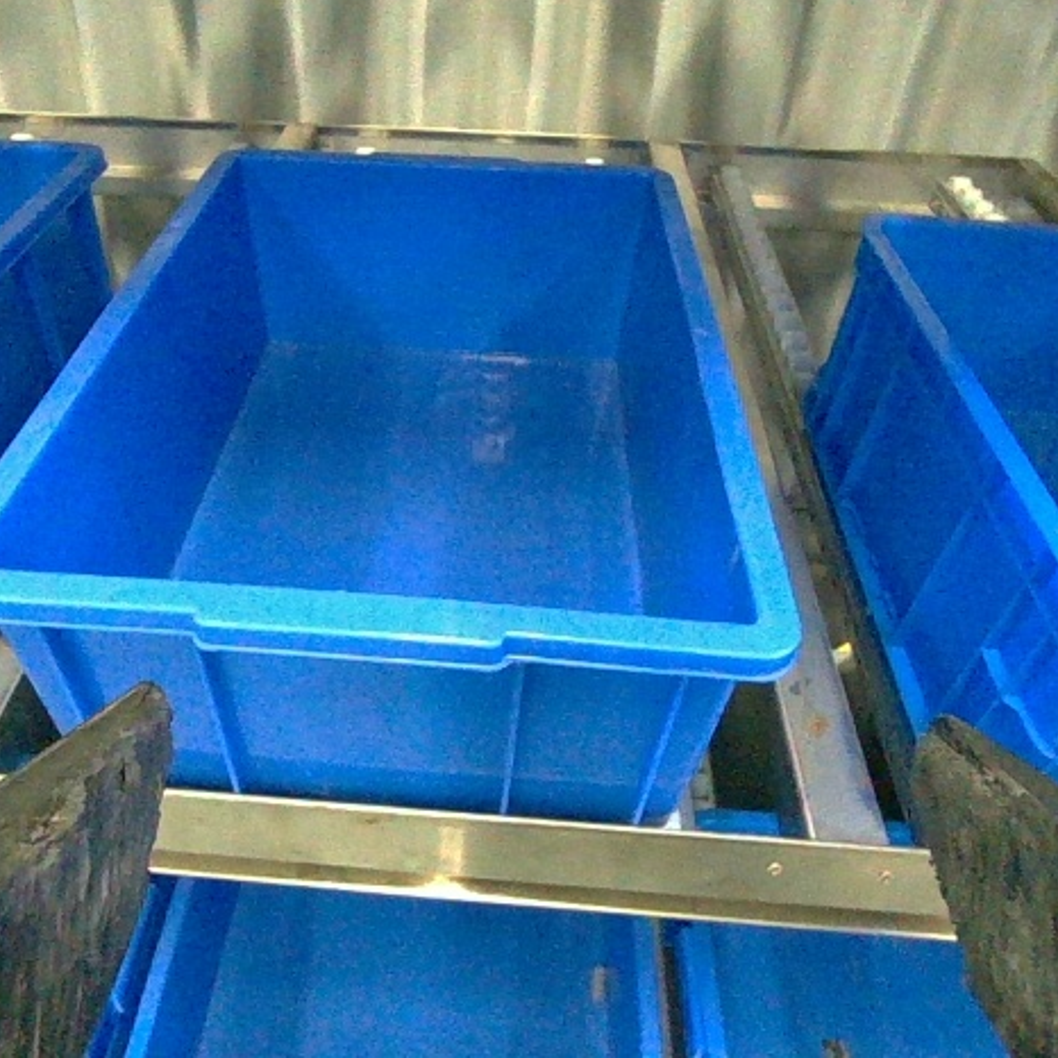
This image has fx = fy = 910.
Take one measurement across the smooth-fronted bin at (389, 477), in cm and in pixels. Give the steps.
Real size ≈ 34.2 cm
Edge pixels: (13, 446), (765, 506)
Apparent size = √((765 − 13)² + (506 − 446)²) = 754 px
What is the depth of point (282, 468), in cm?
68.0
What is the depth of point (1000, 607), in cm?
42.8
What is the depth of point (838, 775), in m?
0.438
